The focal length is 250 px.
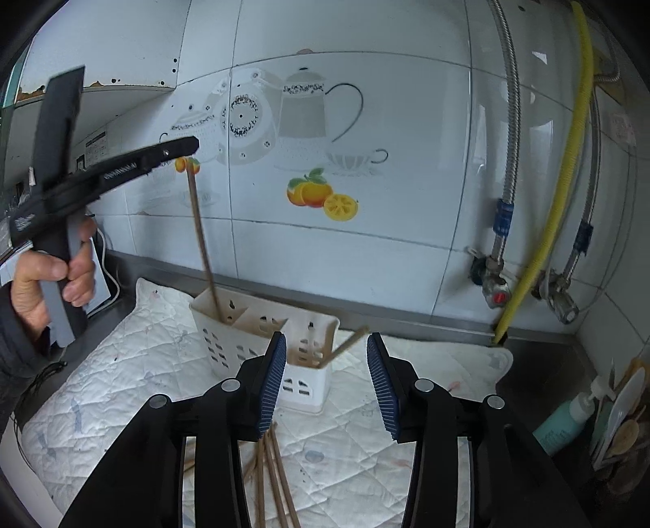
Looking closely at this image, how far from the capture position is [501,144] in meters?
0.220

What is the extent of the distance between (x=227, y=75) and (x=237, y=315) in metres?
0.364

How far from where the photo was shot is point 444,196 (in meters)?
0.276

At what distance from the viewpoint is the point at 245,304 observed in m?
0.335

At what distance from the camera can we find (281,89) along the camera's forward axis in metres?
0.262

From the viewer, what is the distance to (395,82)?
0.225m

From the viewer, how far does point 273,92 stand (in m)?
0.266

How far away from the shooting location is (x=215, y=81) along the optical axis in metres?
0.269

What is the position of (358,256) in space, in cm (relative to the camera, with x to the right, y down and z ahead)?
(4.8, -2.8, 34.7)

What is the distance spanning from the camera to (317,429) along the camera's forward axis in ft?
0.980

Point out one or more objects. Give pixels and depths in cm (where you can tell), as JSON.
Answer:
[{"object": "crowded utensil holder", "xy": [622, 423]}, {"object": "tiled wall", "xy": [406, 122], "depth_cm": 24.7}, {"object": "white quilted mat", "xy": [122, 366], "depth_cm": 33.5}, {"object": "white slotted utensil caddy", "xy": [228, 345], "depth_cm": 29.3}, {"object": "long wooden chopstick", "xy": [202, 240]}]

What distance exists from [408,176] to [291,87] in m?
0.194

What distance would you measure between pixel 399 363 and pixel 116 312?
2.299 feet

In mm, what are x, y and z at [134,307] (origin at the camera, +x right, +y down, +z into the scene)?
(-495, 82, 510)

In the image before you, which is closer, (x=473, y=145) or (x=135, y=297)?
(x=473, y=145)

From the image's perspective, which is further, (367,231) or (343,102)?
(367,231)

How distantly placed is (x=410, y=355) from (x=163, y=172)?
21.05 inches

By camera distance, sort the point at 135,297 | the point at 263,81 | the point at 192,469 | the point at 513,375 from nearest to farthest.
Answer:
the point at 192,469 < the point at 263,81 < the point at 513,375 < the point at 135,297
